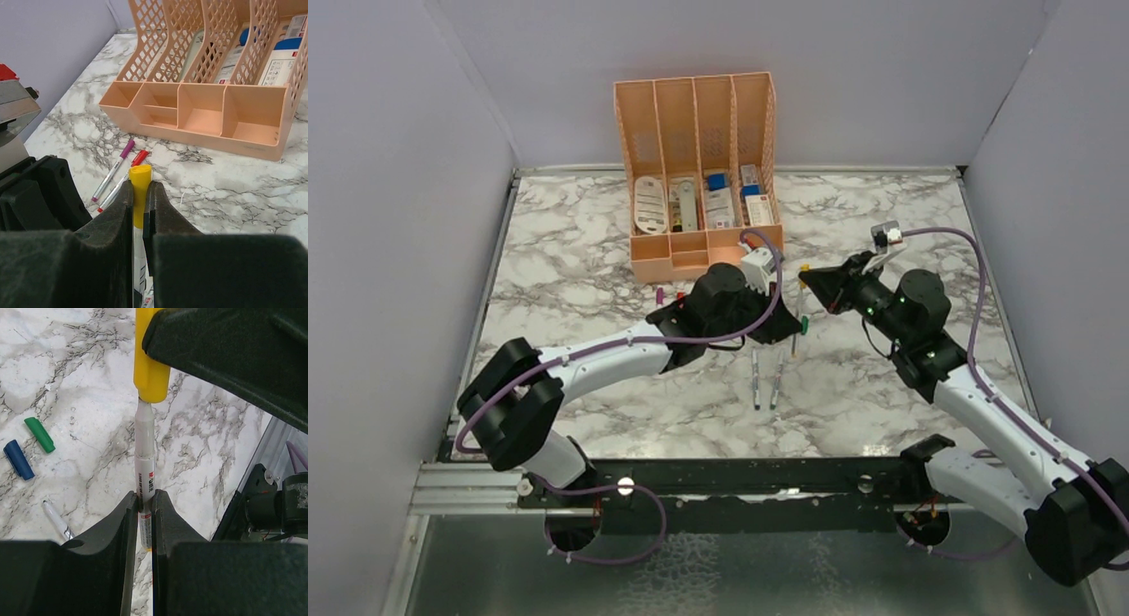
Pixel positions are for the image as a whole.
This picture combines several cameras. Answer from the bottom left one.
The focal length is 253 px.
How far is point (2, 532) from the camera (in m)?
0.238
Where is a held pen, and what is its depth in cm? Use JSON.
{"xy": [144, 446], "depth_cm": 11.1}
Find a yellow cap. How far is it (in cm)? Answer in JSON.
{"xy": [151, 366], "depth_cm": 8.1}
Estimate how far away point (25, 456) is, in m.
0.264
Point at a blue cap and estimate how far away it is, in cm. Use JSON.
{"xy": [18, 459], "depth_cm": 25.0}
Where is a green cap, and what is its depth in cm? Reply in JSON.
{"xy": [39, 434], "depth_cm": 26.7}
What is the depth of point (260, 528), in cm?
41.7
